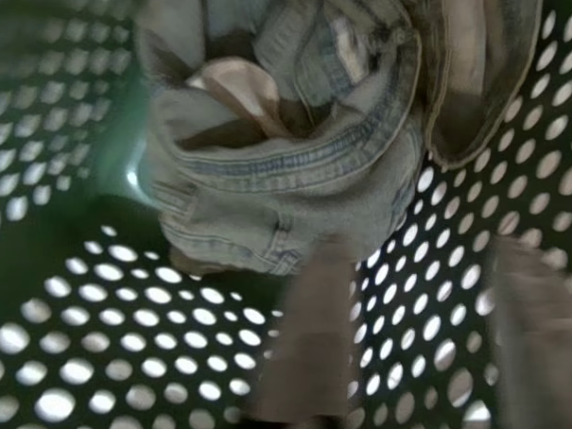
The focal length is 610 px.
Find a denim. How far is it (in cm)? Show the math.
Location: (304, 6)
Endpoints: (149, 111), (446, 94)
Size in the image = √((446 − 149)² + (111 − 94)²) = 297 px
Actual size ≈ 19.2 cm
Depth = focal length × actual size ÷ size in the image = 610 × 19.2 ÷ 297 = 39.4 cm
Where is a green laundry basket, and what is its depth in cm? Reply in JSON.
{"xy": [10, 374], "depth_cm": 32.7}
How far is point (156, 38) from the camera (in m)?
0.39
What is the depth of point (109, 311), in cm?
41.5
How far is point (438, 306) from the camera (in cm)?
35.0
